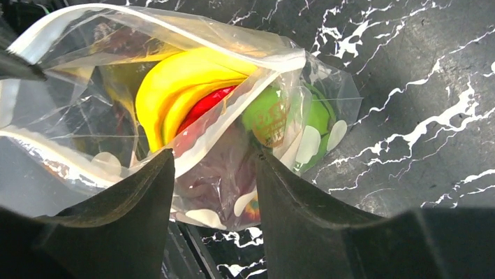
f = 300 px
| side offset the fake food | 3.0 cm to the left |
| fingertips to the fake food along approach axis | 11.1 cm |
